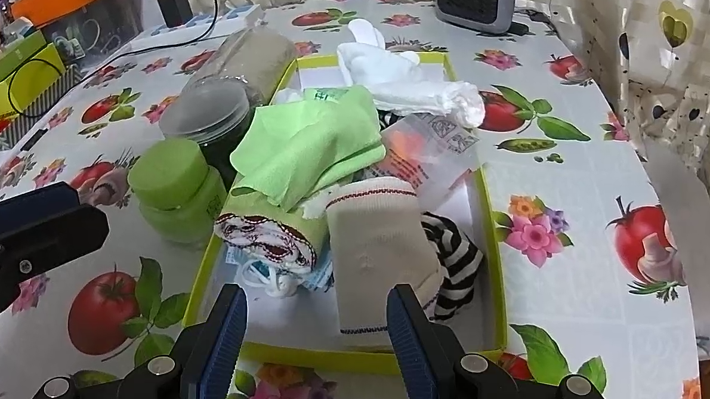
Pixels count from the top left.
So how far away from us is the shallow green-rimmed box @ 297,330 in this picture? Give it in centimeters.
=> The camera is 18.8 cm from the shallow green-rimmed box @ 297,330.
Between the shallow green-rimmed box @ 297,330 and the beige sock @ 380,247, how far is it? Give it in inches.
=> approx 2.9 in
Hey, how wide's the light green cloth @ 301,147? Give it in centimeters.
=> About 7.9 cm, judging by the image.
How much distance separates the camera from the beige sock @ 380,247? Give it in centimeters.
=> Roughly 14.9 cm from the viewpoint.
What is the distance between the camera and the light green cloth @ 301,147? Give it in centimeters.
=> The depth is 16.3 cm.
